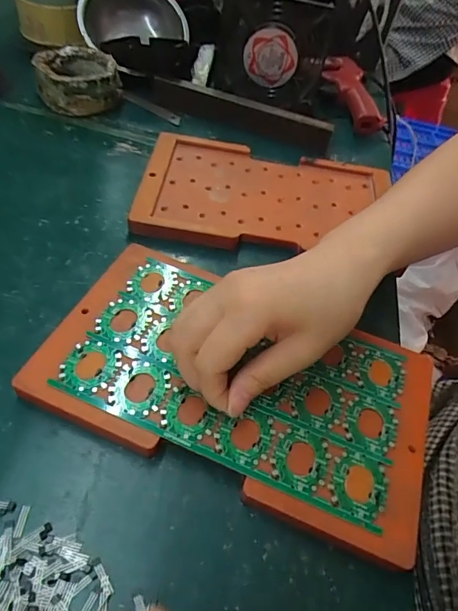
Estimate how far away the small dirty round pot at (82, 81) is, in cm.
47.4
